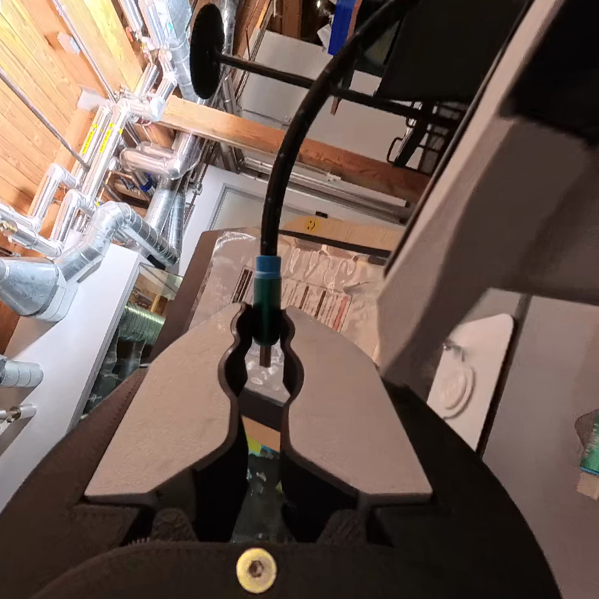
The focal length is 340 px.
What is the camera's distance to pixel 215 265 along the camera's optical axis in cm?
55.3

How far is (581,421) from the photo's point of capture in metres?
0.290

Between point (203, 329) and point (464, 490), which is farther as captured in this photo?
point (203, 329)

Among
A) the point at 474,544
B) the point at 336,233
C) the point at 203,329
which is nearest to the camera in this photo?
the point at 474,544

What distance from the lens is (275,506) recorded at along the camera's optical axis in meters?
3.101

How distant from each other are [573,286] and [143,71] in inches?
152.98

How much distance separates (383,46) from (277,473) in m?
3.771

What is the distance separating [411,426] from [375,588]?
3.7cm

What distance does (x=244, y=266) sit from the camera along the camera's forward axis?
54.0cm

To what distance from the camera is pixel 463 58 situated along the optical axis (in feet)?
3.055

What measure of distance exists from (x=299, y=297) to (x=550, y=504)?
0.349 metres

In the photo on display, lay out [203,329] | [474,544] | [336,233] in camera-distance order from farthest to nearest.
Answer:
1. [336,233]
2. [203,329]
3. [474,544]

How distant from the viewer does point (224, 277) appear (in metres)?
0.544

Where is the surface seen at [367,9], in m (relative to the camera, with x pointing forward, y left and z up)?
(2.138, -0.355, 1.602)

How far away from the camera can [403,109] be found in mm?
1915

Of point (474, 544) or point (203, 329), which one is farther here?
point (203, 329)

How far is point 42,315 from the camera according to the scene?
2452 millimetres

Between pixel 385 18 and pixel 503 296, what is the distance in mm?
485

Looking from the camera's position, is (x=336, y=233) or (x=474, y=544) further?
(x=336, y=233)

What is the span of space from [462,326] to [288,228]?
32.6cm

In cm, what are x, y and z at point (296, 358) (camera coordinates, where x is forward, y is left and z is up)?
(9.7, 0.2, -1.8)

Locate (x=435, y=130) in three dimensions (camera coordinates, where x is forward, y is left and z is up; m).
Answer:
(2.452, -0.855, 1.075)

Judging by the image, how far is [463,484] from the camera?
0.066m
